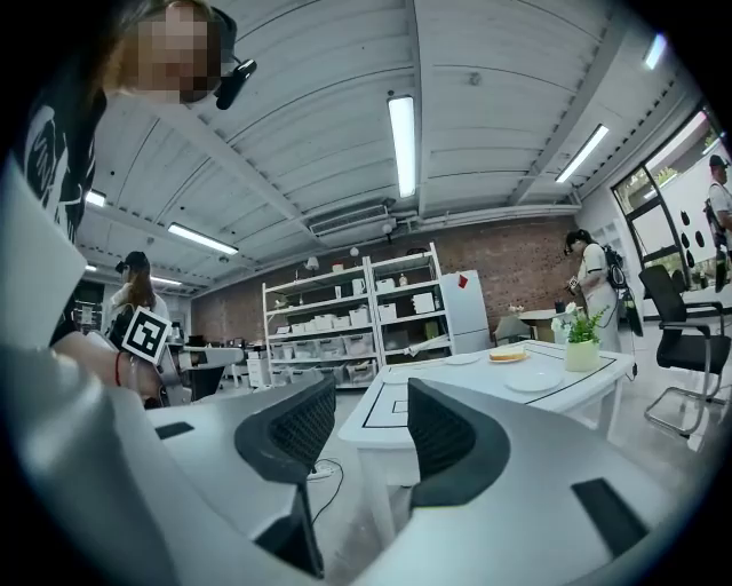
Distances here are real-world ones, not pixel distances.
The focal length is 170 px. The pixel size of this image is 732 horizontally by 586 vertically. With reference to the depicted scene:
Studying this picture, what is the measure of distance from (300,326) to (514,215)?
4.377m

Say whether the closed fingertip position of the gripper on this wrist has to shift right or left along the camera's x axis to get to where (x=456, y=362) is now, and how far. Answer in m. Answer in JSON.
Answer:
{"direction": "right", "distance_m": 0.381}

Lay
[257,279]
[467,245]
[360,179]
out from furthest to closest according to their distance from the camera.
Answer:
[257,279] → [467,245] → [360,179]

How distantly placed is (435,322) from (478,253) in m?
1.561

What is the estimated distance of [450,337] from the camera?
2.100 metres

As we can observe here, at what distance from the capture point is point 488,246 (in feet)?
8.946

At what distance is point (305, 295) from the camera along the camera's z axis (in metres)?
3.299

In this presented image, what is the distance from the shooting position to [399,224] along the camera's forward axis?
115.84 inches

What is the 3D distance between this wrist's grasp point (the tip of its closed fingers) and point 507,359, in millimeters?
665

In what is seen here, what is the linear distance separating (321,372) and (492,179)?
13.109 feet

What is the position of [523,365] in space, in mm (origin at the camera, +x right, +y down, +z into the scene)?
(516, 238, 440)

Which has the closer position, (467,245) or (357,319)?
(357,319)

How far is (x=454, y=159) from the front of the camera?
1780 mm

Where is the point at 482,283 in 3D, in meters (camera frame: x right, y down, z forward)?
(1.950, -0.203, 2.677)

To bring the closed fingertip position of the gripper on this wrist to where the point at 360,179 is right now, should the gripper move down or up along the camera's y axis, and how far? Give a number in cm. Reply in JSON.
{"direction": "up", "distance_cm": 160.3}

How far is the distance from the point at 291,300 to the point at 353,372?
1994 mm

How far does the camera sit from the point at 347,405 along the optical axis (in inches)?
77.98

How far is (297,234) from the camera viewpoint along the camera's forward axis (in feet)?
10.059

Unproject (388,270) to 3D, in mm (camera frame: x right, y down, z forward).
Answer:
(312, -402, 2820)

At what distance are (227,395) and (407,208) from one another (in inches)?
184.54

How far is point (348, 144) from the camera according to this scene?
1514 millimetres

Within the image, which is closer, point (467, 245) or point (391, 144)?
point (391, 144)

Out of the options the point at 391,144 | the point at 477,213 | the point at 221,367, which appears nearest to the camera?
the point at 221,367

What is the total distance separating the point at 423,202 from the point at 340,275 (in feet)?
5.664

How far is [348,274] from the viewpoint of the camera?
8.656ft

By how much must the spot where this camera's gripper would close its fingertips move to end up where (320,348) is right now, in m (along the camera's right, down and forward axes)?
(-0.714, 0.740, 2.333)

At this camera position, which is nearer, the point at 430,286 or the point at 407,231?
the point at 430,286
